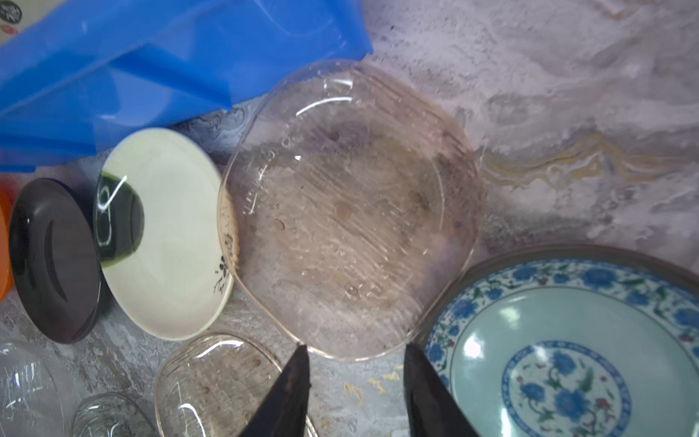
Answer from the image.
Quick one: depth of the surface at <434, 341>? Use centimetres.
14.2 cm
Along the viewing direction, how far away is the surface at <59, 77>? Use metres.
0.099 m
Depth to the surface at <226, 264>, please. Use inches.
7.5 in
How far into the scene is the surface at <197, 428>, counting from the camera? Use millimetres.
227 mm
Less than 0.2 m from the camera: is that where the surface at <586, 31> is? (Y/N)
Y
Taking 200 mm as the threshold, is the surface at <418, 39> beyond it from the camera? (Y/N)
N
